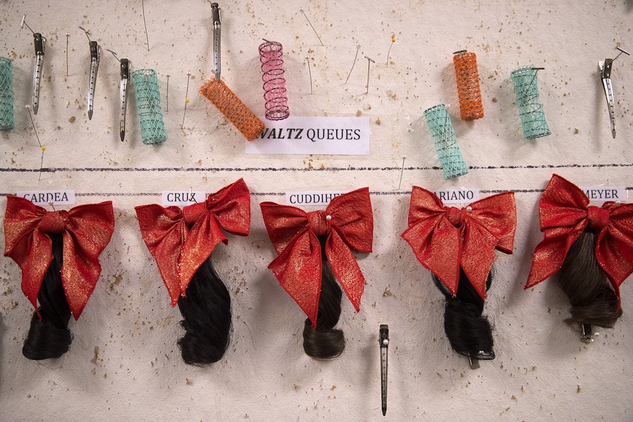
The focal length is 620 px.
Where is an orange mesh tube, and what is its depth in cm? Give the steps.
Location: (468, 85)
Opposite edges: (463, 50), (473, 119)
Size in the image = sqrt((473 - 463)^2 + (119 - 50)^2) = 70 px
Physical size: about 6.0 cm
Distance from the camera = focal length * physical size / size in the image = 620 * 6.0 / 70 = 53.1 cm
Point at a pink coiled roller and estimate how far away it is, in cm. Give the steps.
Location: (273, 80)
Opposite edges: (269, 41), (277, 119)
Size in the image = sqrt((277 - 269)^2 + (119 - 41)^2) = 78 px
Physical size: about 6.6 cm
Distance from the camera = focal length * physical size / size in the image = 620 * 6.6 / 78 = 52.5 cm
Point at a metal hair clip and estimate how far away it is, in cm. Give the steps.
Location: (38, 64)
Opposite edges: (25, 14), (37, 113)
Size in the image = sqrt((37 - 25)^2 + (113 - 14)^2) = 100 px
Physical size: about 8.5 cm
Distance from the camera = focal length * physical size / size in the image = 620 * 8.5 / 100 = 52.7 cm
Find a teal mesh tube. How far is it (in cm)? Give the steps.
Location: (149, 106)
Opposite edges: (142, 69), (155, 143)
Size in the image = sqrt((155 - 142)^2 + (143 - 69)^2) = 75 px
Physical size: about 6.3 cm
Distance from the camera = focal length * physical size / size in the image = 620 * 6.3 / 75 = 52.1 cm
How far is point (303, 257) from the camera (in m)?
0.50
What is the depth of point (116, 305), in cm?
53.7
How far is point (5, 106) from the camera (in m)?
0.52
